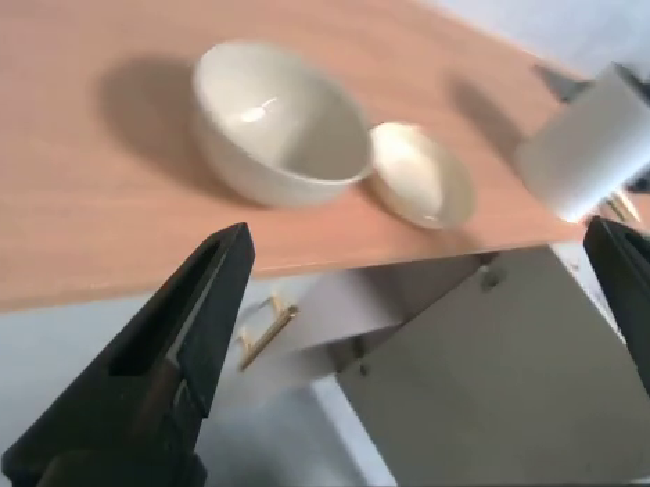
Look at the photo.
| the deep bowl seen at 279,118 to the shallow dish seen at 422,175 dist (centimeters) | 19 |
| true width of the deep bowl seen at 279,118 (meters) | 0.14 |
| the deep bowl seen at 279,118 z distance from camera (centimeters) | 40 |
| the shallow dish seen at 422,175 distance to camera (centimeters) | 53 |
